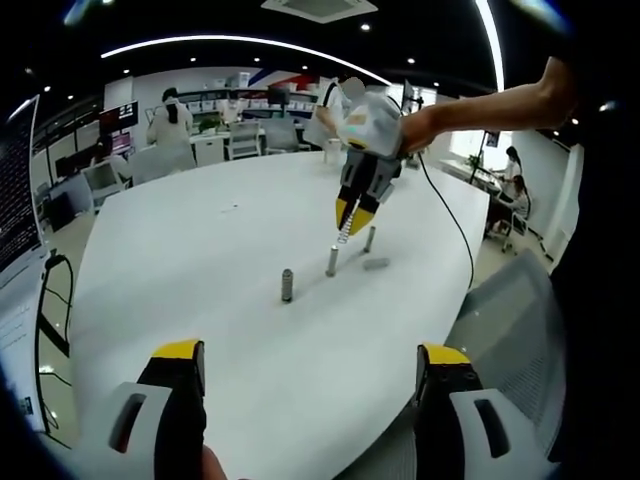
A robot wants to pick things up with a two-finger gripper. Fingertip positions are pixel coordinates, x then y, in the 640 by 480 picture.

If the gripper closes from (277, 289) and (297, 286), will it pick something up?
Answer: Yes

